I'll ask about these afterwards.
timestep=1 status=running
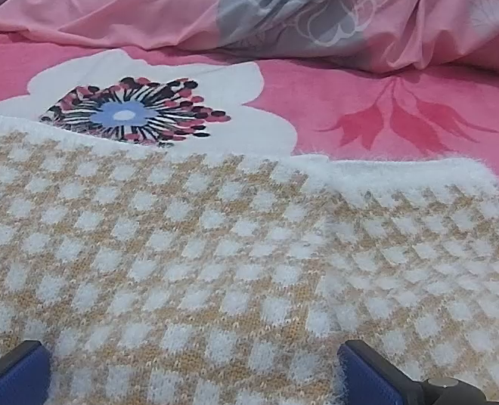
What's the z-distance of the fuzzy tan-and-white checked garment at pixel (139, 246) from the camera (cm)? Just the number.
16.7
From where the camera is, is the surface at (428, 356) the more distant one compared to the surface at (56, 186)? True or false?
false
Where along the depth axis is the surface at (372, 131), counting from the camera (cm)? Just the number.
39.1
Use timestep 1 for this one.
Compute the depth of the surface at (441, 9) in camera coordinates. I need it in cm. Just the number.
48.3
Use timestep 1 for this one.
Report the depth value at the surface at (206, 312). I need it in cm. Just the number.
14.7
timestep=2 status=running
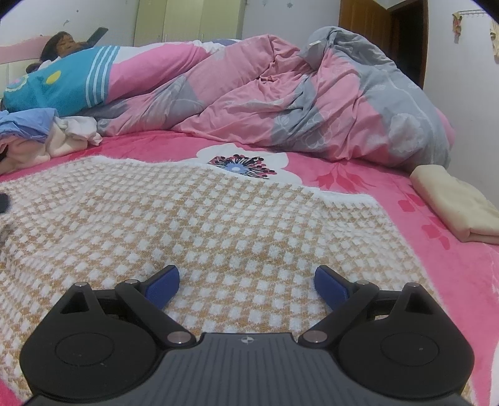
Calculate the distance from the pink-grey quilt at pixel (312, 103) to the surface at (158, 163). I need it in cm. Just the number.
41.5
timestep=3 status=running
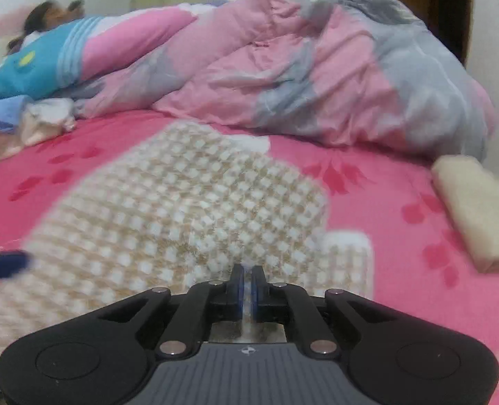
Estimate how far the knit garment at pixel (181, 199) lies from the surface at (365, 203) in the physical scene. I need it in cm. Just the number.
25.9
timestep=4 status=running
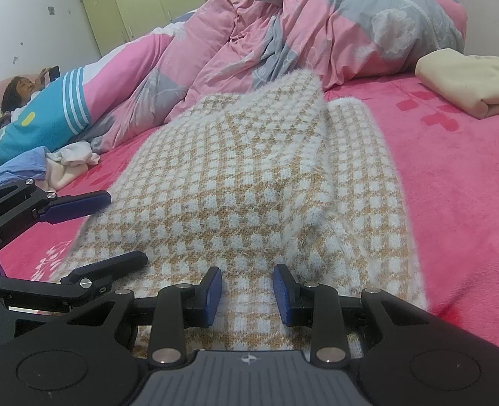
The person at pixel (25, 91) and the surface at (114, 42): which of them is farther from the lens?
surface at (114, 42)
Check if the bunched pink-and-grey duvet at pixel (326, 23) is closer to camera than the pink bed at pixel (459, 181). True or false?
false
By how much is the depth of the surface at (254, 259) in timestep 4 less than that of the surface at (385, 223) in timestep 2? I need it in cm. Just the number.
6.6
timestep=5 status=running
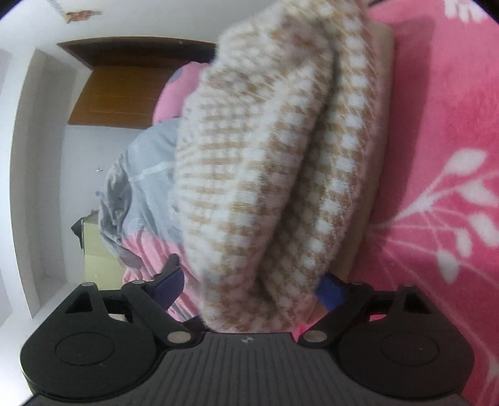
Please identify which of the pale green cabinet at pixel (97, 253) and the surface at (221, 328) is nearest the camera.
surface at (221, 328)
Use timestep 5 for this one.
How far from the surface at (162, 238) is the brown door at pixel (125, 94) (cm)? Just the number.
200.2
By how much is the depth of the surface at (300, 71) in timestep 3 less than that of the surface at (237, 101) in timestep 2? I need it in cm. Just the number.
11.2
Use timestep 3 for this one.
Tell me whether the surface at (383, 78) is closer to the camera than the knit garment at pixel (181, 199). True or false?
false
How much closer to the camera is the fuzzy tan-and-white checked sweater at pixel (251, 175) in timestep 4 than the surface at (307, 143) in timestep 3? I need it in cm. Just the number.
29.3
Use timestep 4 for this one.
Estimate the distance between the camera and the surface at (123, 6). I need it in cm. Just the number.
172.0
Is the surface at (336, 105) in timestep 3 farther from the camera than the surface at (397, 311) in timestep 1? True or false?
true
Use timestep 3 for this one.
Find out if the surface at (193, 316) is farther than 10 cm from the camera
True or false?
false
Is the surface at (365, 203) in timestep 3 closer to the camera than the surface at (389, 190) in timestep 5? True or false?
false
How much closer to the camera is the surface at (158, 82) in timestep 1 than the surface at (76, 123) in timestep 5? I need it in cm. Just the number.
116.0
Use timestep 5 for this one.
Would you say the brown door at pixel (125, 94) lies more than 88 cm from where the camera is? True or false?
true
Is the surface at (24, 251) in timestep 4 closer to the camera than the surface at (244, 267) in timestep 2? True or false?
false
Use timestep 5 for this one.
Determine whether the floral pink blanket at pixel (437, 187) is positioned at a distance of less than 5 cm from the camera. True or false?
false
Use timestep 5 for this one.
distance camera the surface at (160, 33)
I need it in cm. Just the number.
117.5
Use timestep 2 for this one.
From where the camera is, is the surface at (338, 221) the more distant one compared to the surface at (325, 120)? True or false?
false
